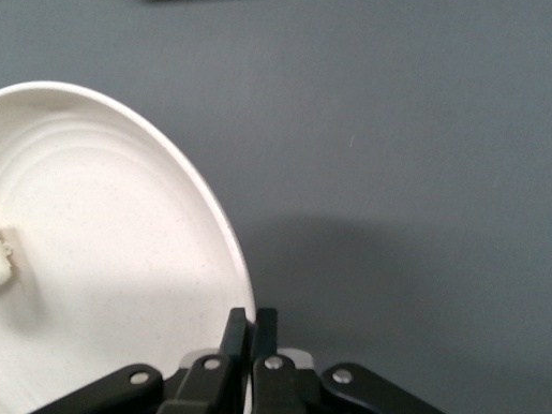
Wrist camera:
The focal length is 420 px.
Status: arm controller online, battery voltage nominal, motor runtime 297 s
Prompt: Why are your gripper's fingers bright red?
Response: They aren't red; the gripper's fingers are black.

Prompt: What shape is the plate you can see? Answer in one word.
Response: Round

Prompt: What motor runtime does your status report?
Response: The reported motor runtime is 297 s.

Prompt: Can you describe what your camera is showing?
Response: A white plate with a small pale object at the left edge of the view sits on a plain grey surface, with black gripper fingers at the bottom.

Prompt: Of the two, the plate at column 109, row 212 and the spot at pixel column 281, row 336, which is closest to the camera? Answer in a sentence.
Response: The nearer one is the plate at column 109, row 212.

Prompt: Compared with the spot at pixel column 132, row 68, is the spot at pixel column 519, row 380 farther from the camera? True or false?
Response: false

